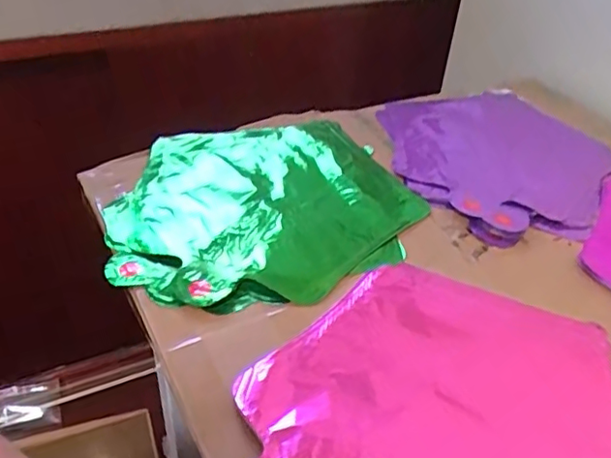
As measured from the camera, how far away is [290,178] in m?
0.568

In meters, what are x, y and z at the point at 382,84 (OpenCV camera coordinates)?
(0.157, -0.293, 1.219)

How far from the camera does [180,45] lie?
94.6 centimetres

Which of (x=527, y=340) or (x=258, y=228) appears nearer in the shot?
(x=527, y=340)

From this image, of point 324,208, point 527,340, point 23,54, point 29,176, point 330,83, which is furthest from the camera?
point 330,83

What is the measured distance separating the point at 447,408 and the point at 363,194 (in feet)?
0.753

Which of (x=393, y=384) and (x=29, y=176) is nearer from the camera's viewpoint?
(x=393, y=384)

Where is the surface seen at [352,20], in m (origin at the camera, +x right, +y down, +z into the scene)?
(0.083, -0.364, 1.048)

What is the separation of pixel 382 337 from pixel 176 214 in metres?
0.209

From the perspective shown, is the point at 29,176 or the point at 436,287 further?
the point at 29,176

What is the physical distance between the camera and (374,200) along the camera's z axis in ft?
1.755

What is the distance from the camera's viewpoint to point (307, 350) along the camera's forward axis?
39.6 centimetres

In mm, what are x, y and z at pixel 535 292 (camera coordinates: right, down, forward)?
(177, 49, 462)

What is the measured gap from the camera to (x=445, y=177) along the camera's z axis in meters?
0.570

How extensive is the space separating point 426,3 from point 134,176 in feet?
2.493

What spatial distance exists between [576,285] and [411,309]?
14.5cm

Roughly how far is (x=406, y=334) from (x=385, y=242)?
101mm

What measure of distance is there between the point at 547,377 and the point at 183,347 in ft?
0.784

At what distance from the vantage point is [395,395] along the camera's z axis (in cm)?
37.0

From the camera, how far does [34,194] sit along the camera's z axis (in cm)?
74.5

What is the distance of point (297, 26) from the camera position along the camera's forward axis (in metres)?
0.978

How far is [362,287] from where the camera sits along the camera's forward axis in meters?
0.447

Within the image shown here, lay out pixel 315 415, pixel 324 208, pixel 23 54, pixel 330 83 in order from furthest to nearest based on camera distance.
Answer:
pixel 330 83 → pixel 23 54 → pixel 324 208 → pixel 315 415
